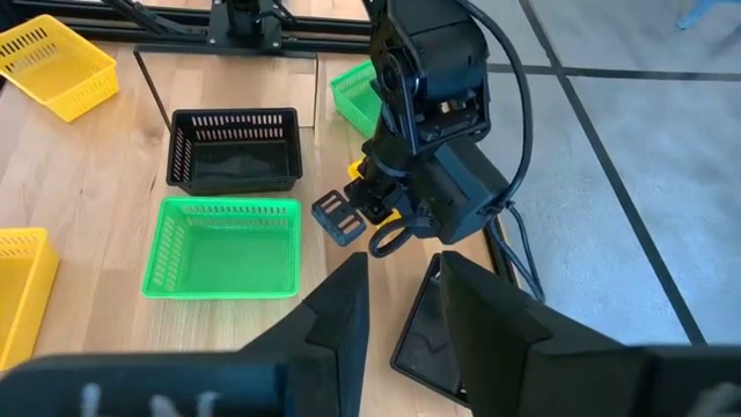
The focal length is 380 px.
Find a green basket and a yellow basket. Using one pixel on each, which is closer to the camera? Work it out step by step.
Green basket: pixel (225, 255), depth ~ 47.8 cm
Yellow basket: pixel (58, 67), depth ~ 59.6 cm
Compare the depths: 47.8 < 59.6
Closer: green basket
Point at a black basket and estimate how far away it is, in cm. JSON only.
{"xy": [235, 146], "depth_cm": 54.6}
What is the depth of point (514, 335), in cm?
6.3
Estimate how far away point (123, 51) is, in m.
0.637
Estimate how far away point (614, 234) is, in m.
1.738
